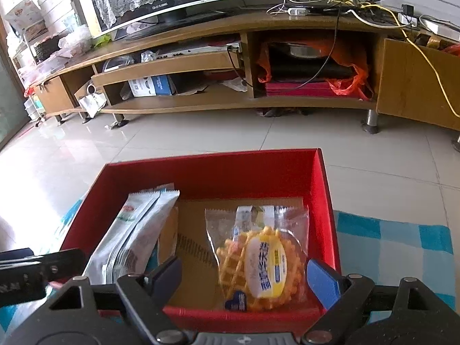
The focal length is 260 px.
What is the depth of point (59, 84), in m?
1.04
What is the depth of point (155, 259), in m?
0.24
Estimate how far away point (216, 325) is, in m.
0.18
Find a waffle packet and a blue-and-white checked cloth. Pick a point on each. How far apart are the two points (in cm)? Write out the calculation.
Waffle packet: at (259, 246), depth ≈ 22.6 cm
Blue-and-white checked cloth: at (382, 251), depth ≈ 24.9 cm
Difference in the image plane ≈ 14.0 cm
Depth difference = 24.9 − 22.6 = 2.3 cm
Straight-line distance = √(difference in the image plane² + depth difference²) = √(14.0² + 2.3²) = 14.2 cm
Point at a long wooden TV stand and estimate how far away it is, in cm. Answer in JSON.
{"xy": [403, 83], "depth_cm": 54.3}
